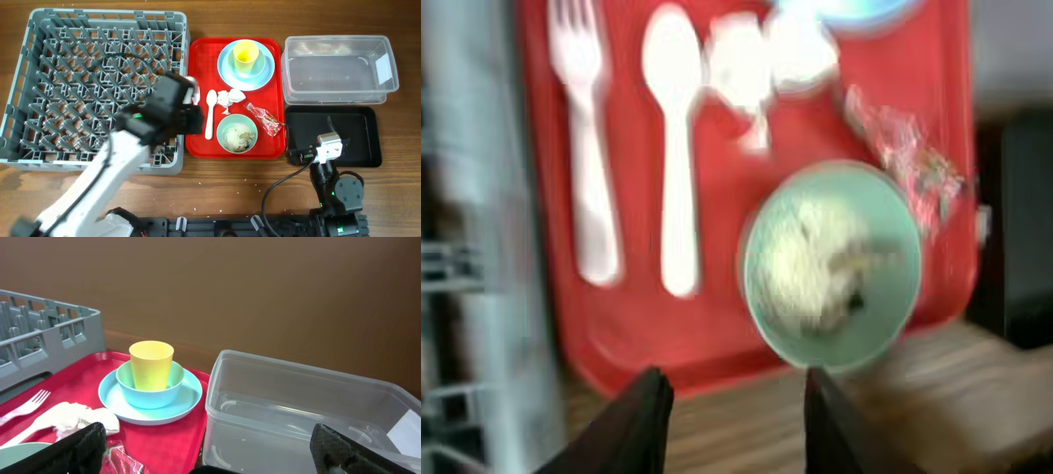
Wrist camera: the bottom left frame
What is the forward (approach-axis) distance from the jaw tips to the blue dish located at x=150, y=394?

Roughly 20.5 centimeters

Determine the axial distance between the fingertips and the blue plate located at x=187, y=402.

Roughly 24.4 centimeters

Measured only along the gripper's pointing direction, how far away from the fingertips is the yellow cup located at x=152, y=365?

Roughly 23.4 centimeters

